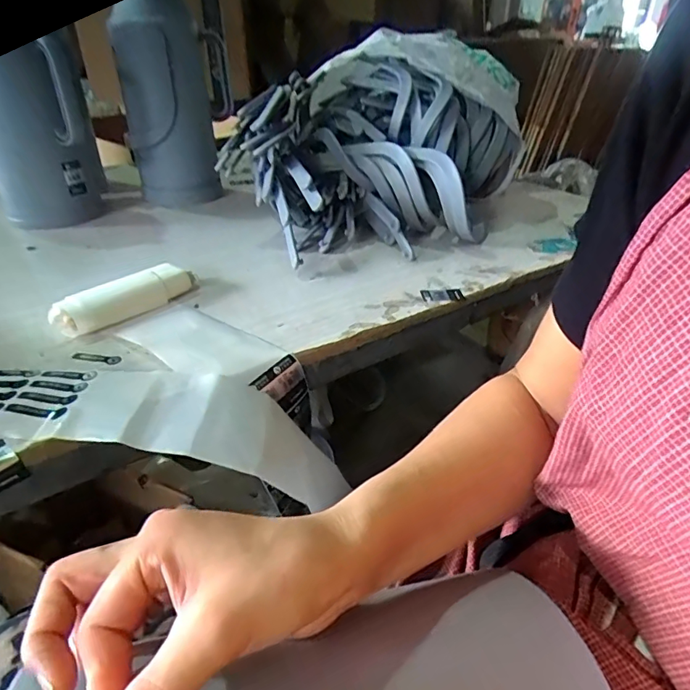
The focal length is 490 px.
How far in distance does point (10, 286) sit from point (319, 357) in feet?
1.445

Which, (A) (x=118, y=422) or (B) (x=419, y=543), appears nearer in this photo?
(B) (x=419, y=543)

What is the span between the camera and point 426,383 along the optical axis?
4.919ft

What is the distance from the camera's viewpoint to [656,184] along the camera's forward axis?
22.7 cm

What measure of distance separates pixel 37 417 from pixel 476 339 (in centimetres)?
127.9

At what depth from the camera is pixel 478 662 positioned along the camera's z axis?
253mm

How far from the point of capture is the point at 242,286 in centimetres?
66.6

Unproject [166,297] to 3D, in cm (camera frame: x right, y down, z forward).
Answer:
(-22.5, -5.9, 62.1)

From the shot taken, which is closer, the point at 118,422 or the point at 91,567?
the point at 91,567

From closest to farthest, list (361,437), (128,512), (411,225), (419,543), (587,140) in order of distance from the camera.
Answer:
(419,543) → (411,225) → (128,512) → (361,437) → (587,140)

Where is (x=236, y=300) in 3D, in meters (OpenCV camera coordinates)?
(-0.138, -0.056, 0.625)

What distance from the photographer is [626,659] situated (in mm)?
279

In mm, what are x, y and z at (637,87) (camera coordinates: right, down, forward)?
(140, -123, 236)

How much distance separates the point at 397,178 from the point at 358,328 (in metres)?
0.324

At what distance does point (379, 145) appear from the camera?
76.6cm

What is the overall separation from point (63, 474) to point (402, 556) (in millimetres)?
320

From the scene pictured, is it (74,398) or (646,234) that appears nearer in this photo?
(646,234)

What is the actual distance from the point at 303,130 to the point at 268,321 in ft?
1.600

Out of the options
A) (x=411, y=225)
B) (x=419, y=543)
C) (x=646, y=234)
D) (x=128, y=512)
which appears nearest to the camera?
(x=646, y=234)

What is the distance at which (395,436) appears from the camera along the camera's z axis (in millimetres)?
1503

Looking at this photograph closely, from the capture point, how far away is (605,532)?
287 mm

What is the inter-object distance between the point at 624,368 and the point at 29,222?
930mm

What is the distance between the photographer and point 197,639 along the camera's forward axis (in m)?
0.189
